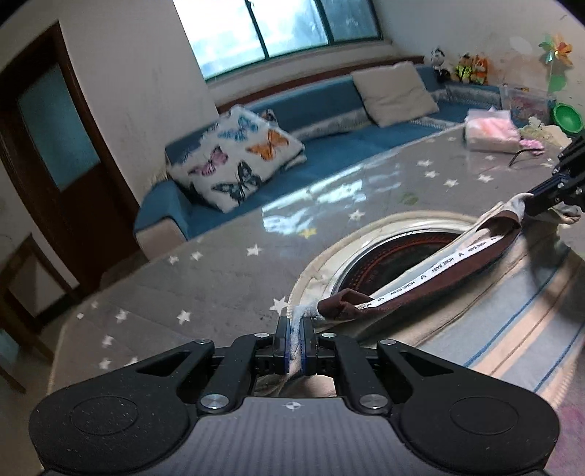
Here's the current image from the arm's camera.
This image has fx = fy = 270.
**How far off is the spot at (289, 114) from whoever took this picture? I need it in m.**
About 1.63 m.

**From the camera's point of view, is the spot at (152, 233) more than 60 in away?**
no

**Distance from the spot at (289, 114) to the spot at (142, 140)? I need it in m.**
That's roughly 1.01 m.

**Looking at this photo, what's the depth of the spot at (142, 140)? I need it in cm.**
The camera is 150 cm from the spot at (142, 140).

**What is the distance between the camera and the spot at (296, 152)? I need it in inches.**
I'd estimate 57 in.

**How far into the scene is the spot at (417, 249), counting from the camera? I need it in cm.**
About 31 cm from the camera.

